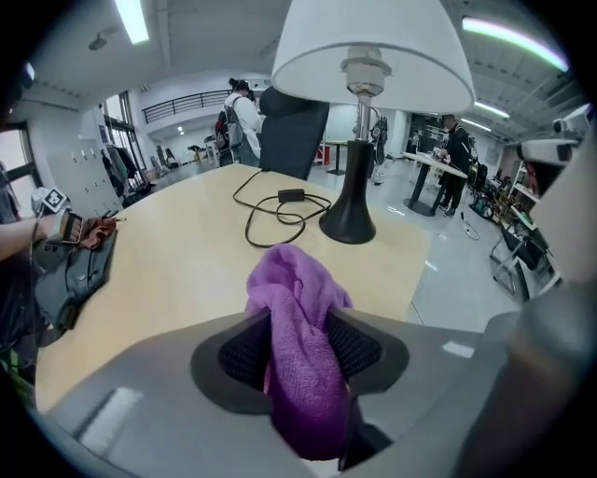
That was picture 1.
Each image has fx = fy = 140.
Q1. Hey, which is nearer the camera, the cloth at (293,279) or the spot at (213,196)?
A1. the cloth at (293,279)

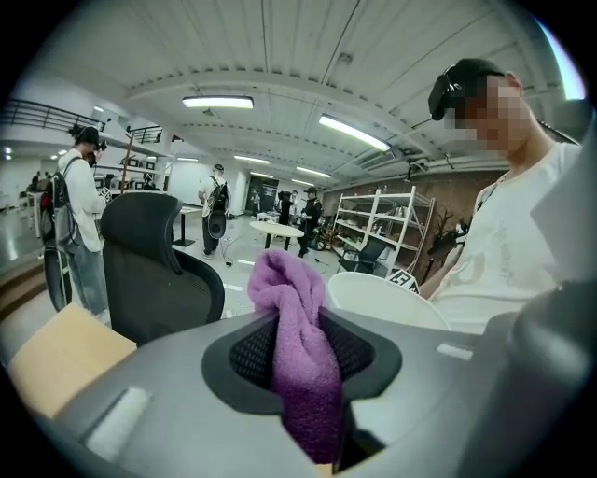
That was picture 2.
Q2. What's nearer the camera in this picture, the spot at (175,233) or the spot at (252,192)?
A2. the spot at (175,233)

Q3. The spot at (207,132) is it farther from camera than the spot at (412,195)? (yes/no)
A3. yes

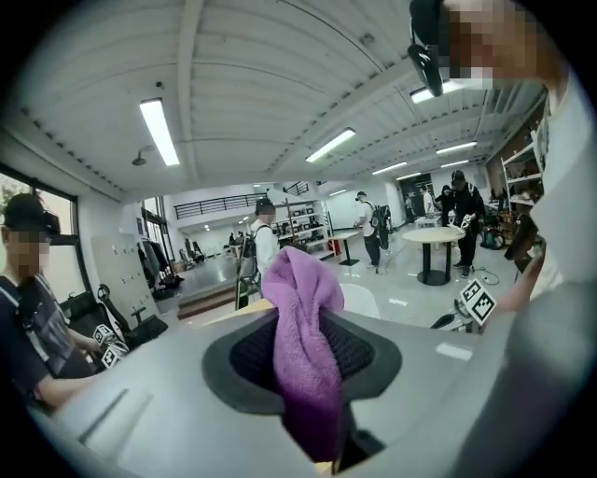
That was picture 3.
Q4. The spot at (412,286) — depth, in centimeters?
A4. roughly 177.9 centimetres

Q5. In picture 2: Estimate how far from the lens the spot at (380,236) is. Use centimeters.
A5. roughly 254.9 centimetres

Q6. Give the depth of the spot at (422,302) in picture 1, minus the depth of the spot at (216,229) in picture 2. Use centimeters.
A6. -151.1 centimetres

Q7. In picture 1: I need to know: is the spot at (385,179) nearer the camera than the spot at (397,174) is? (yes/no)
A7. yes

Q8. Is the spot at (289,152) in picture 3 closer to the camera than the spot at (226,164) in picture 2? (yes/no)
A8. yes

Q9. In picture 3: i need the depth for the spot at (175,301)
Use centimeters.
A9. roughly 242.7 centimetres

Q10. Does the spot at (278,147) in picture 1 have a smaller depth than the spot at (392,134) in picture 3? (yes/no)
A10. yes

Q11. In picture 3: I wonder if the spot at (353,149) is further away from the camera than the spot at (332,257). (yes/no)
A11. no

